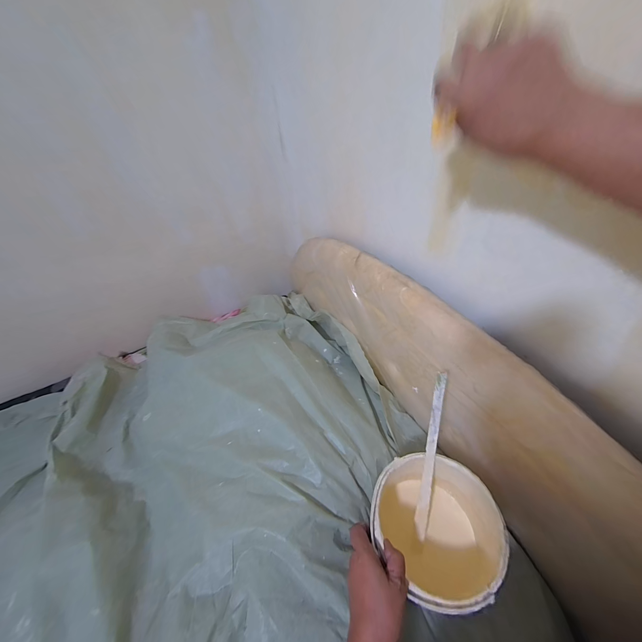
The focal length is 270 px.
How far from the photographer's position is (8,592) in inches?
15.60

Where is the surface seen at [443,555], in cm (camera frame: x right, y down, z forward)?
(20.7, 39.5, 45.5)

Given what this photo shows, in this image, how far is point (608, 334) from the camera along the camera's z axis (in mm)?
341

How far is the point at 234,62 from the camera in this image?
737 mm

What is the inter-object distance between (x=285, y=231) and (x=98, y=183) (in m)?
0.585

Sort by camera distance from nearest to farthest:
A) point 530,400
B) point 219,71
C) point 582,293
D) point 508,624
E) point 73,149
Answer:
point 582,293 → point 530,400 → point 508,624 → point 73,149 → point 219,71

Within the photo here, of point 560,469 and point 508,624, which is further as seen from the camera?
point 508,624

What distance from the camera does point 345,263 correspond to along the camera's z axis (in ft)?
2.244

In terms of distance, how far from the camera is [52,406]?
1011 millimetres

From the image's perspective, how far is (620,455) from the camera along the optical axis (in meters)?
0.321

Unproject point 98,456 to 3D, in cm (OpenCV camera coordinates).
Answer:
(-53.7, 32.8, 65.4)

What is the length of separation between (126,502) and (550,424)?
0.760 meters

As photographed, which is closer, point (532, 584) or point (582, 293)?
point (582, 293)

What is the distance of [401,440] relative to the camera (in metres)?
0.655

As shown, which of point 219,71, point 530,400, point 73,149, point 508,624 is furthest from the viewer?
point 219,71

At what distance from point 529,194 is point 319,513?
0.583 m

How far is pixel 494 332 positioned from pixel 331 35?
0.869 metres

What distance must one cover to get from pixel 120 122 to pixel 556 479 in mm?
1160

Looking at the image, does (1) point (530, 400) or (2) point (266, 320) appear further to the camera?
(2) point (266, 320)

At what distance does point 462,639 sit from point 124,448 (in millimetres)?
787

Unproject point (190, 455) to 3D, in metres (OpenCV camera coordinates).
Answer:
(-0.280, 0.290, 0.584)

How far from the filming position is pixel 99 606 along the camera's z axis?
38.5 cm

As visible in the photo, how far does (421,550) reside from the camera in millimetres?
460
